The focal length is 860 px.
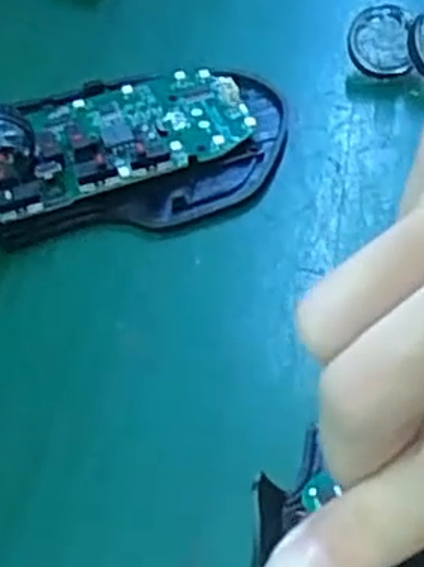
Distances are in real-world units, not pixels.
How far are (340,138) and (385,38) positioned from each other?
4.5 centimetres

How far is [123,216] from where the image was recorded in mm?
266

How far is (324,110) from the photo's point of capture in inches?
11.67

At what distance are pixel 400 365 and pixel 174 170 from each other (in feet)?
0.48

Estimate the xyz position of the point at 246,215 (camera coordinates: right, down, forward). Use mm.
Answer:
(11, -21, 265)

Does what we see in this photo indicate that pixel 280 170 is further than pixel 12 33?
No

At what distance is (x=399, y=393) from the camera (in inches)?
5.52

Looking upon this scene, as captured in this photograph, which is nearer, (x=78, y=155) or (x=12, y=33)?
(x=78, y=155)

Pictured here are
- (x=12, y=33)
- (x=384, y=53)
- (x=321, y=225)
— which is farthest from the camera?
(x=12, y=33)

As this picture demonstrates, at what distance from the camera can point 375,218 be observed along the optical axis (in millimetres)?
263

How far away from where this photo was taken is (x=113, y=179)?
0.27 meters

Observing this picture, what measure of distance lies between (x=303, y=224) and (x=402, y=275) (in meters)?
0.12

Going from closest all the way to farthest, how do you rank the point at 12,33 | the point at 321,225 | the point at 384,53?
the point at 321,225
the point at 384,53
the point at 12,33

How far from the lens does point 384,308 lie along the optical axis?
148 millimetres

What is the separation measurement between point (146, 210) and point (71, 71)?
0.28 m

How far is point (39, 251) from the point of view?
0.874 feet

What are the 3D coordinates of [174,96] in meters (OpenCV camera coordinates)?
(-0.012, -0.063, 0.293)

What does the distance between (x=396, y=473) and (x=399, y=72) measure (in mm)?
187

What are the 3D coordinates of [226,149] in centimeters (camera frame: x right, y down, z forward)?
(0.5, -4.3, 27.7)

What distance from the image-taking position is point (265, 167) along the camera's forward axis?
27.6 cm

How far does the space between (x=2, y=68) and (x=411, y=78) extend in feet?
0.95

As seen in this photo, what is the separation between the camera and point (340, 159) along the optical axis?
280 millimetres
